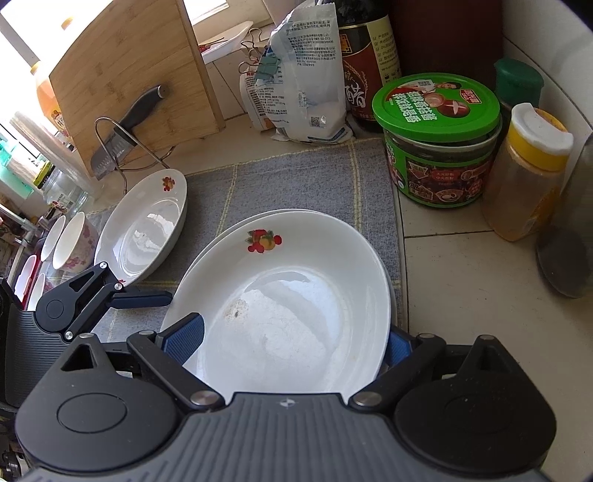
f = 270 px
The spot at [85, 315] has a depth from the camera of 17.2 centimeters.
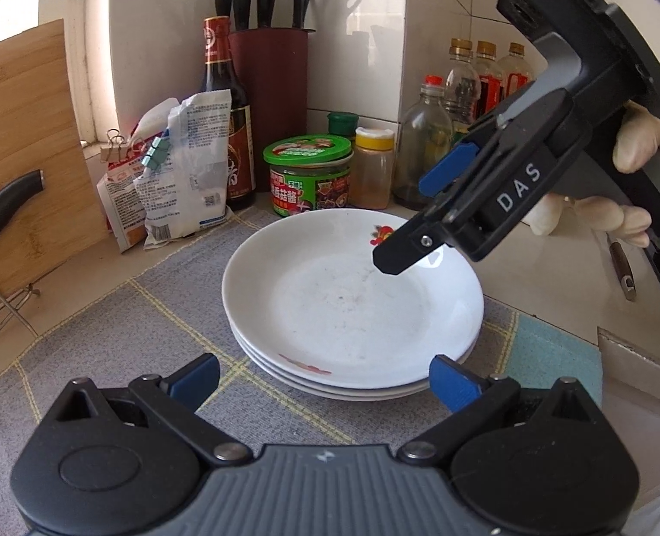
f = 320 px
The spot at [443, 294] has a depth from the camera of 23.1 centimeters.
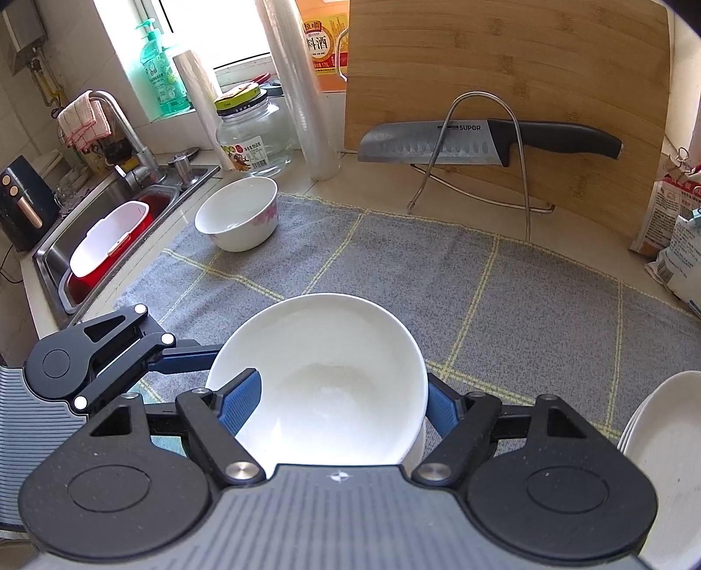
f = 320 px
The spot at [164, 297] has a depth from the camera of 37.1 centimeters.
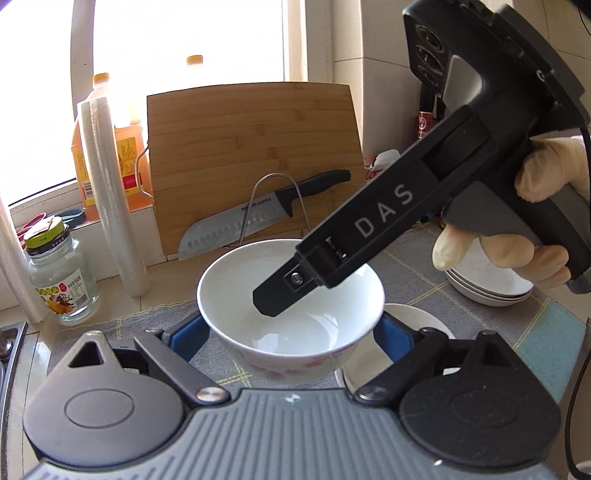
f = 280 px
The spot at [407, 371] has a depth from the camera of 6.8 centimeters.
